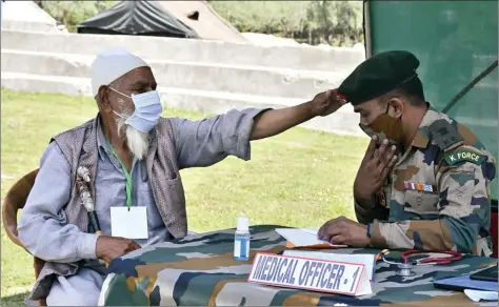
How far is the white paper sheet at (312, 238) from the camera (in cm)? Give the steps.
Edges: (275, 229), (346, 246)
True span ≈ 25.8 cm
Apparent span = √((346 - 275)² + (246 - 229)²) = 73 px
Focal length ≈ 960 px
Depth = focal length · true span / apparent span = 960 · 25.8 / 73 = 339.3 cm
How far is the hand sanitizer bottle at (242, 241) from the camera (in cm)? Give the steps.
Edges: (242, 216), (241, 260)
True span ≈ 14.3 cm
Apparent span = √((242 - 241)² + (260 - 216)²) = 44 px
Depth = focal length · true span / apparent span = 960 · 14.3 / 44 = 312.0 cm
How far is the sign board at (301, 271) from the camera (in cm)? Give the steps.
Edges: (251, 267), (369, 281)
True span ≈ 32.9 cm
Apparent span = √((369 - 251)² + (281 - 267)²) = 119 px
Depth = focal length · true span / apparent span = 960 · 32.9 / 119 = 265.4 cm
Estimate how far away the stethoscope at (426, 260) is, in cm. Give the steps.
Edges: (376, 257), (463, 257)
True span ≈ 27.2 cm
Apparent span = 463 - 376 = 87 px
Depth = focal length · true span / apparent span = 960 · 27.2 / 87 = 300.1 cm
